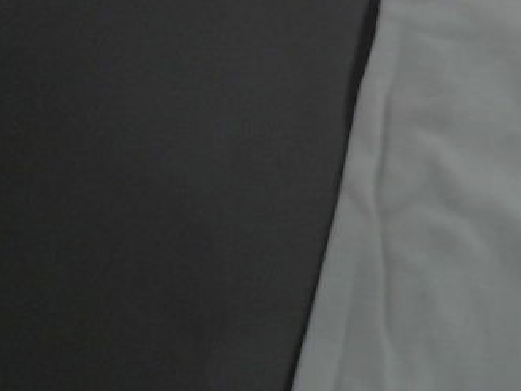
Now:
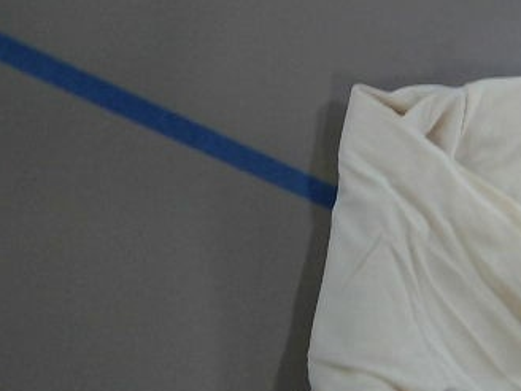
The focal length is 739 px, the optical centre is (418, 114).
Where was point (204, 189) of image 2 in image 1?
out of view
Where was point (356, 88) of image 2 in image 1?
out of view
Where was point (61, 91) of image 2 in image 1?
out of view
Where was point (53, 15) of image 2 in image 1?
out of view
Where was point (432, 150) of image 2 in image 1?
out of view
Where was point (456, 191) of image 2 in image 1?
out of view
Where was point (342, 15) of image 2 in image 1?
out of view
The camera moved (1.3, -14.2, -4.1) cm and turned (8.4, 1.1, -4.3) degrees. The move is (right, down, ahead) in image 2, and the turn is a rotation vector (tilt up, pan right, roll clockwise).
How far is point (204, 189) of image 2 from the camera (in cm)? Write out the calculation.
In image 1: out of view, so can't triangulate
Depth ~ 29.7 cm
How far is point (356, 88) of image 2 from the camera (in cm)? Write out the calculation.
In image 1: out of view, so can't triangulate
Depth ~ 32.0 cm
